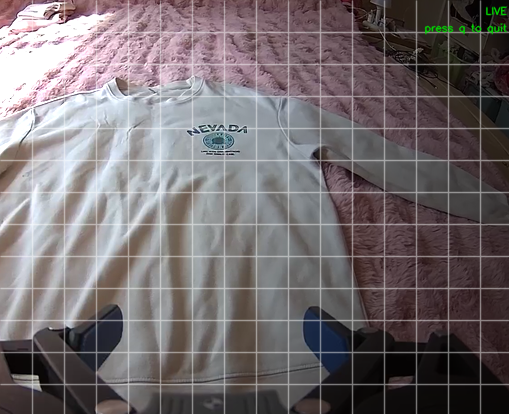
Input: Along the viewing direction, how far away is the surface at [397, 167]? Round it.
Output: 54 cm.
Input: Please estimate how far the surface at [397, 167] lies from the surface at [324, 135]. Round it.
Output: 14 cm.
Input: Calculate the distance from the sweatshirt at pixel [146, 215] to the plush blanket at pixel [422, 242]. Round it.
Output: 36 cm.
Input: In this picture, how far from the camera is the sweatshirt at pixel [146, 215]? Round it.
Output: 39 cm.
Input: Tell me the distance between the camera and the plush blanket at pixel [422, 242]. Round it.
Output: 42 cm.
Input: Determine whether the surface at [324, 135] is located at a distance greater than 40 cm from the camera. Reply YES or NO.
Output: YES.
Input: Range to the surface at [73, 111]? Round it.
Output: 55 cm.
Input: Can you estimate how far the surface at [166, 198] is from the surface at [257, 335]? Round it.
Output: 20 cm.
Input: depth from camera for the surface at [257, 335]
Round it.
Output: 31 cm.
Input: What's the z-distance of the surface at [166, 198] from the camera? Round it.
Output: 41 cm.
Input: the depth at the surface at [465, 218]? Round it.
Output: 46 cm.
